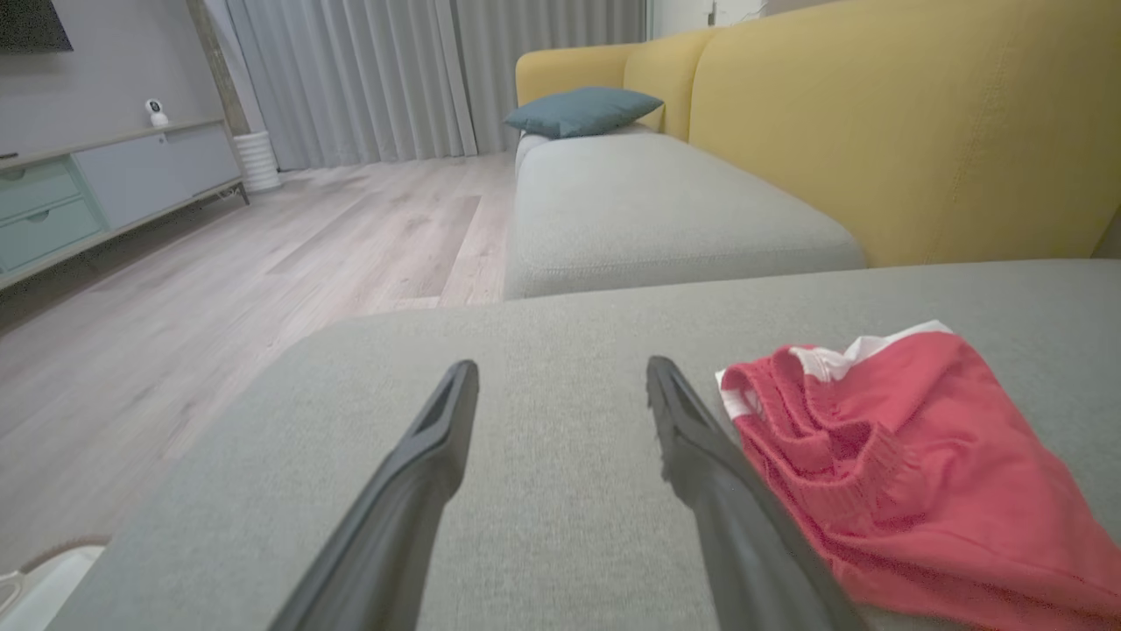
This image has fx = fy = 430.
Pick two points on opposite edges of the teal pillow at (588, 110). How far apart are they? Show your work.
Real size ≈ 64.3 cm
Opposite edges: (505, 121), (662, 102)
Size in pixels = √((662 − 505)² + (121 − 102)²) = 158 px
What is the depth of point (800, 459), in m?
0.20
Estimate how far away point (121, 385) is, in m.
1.03
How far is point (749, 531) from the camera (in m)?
0.06
